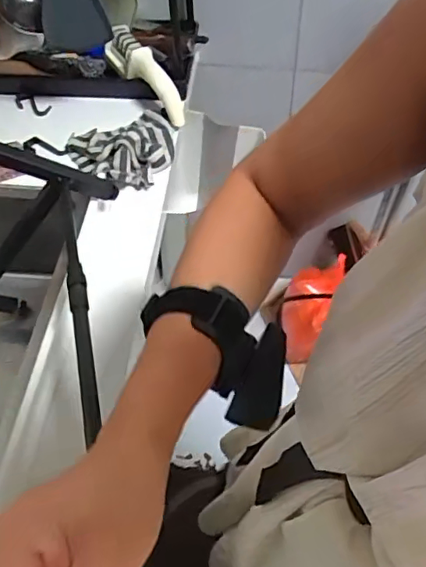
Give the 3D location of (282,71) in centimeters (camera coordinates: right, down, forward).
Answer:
(13.6, -41.3, 100.4)

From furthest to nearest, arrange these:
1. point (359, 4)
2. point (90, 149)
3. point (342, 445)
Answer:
1. point (359, 4)
2. point (90, 149)
3. point (342, 445)

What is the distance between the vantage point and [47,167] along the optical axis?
646 millimetres

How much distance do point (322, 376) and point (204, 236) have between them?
0.122m

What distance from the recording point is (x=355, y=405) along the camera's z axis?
29.0 centimetres

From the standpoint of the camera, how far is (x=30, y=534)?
234 millimetres

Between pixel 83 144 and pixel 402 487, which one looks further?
pixel 83 144

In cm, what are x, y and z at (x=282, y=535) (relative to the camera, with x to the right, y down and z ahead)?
(5.4, 19.4, 44.2)

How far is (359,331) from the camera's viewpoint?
30.3cm

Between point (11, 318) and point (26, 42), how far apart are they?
0.448m

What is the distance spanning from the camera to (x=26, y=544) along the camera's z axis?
232 millimetres

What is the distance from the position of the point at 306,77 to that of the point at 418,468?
2.972 feet

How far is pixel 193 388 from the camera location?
0.307 meters

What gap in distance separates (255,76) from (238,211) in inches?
27.87

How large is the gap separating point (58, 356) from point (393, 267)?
0.438 m

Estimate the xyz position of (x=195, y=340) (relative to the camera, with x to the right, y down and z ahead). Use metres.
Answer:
(-0.010, 0.033, 0.322)

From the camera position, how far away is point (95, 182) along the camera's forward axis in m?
0.695

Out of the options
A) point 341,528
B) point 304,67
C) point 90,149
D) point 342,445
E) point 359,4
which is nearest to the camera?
point 342,445

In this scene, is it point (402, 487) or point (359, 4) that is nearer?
point (402, 487)

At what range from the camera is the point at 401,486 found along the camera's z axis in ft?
0.860

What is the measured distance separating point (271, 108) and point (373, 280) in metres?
0.845

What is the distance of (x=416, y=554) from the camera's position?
0.822 feet

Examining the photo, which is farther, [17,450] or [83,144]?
[83,144]
